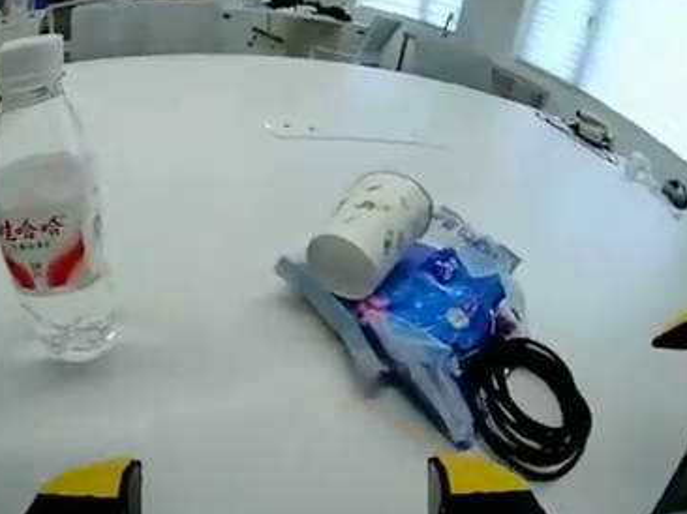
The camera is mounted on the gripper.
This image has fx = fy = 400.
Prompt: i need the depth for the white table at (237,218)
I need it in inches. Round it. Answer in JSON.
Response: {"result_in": 13}

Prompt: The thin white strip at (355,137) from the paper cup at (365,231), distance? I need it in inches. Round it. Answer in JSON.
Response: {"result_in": 14}

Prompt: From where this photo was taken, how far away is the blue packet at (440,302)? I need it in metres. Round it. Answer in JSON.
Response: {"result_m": 0.28}

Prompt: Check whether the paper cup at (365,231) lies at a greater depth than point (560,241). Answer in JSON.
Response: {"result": false}

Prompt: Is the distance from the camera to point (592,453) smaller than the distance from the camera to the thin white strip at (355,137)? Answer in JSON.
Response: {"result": true}

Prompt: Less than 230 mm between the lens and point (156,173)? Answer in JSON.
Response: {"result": false}

